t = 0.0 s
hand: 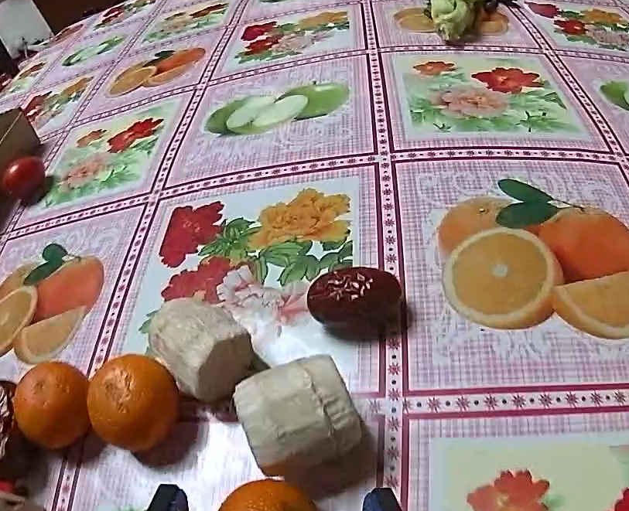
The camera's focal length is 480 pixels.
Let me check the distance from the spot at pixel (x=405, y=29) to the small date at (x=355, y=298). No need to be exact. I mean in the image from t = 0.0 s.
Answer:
I get 10 inches.
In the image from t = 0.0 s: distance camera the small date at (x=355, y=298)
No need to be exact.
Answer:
6 inches.
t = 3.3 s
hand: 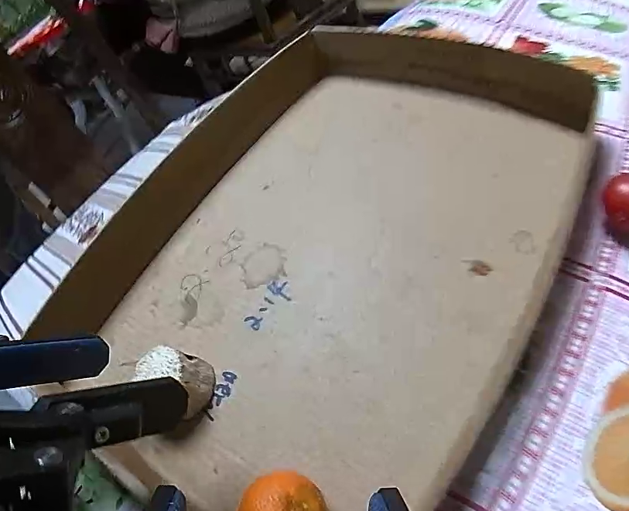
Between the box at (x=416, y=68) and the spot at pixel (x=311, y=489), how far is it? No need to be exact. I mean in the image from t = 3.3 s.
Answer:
Estimated: 11 inches.
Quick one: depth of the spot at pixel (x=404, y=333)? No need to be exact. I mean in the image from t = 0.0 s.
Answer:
Somewhere near 6 inches.
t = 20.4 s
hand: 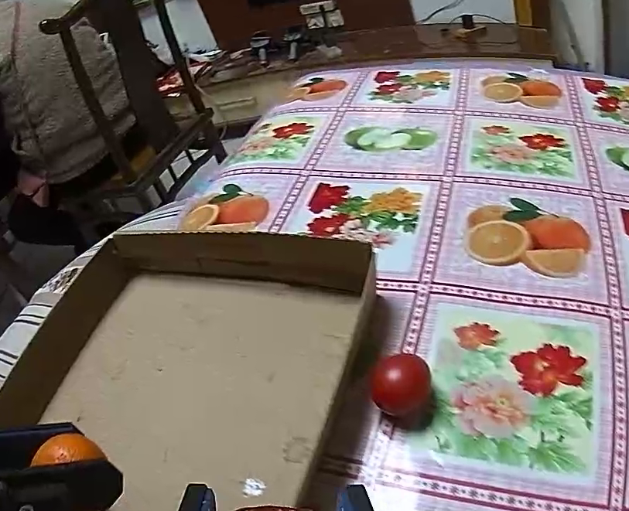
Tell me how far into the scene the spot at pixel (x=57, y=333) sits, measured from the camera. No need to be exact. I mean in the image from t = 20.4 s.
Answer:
Roughly 12 inches from the viewpoint.
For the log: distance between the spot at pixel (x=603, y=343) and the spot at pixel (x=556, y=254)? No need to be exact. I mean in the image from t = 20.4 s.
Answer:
3 inches
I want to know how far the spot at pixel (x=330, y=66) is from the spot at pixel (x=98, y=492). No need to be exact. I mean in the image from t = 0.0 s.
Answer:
My estimate is 11 inches.
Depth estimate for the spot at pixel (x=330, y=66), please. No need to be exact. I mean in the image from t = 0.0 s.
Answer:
The depth is 12 inches.
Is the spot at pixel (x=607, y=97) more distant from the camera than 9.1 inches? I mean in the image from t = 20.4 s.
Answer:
Yep
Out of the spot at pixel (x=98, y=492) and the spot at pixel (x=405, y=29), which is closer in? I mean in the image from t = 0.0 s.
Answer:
The spot at pixel (x=98, y=492), I think.
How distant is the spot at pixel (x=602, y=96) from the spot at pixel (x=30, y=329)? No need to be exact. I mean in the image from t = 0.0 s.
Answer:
Roughly 14 inches.
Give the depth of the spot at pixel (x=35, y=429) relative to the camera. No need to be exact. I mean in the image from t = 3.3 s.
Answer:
It's 4 inches away.
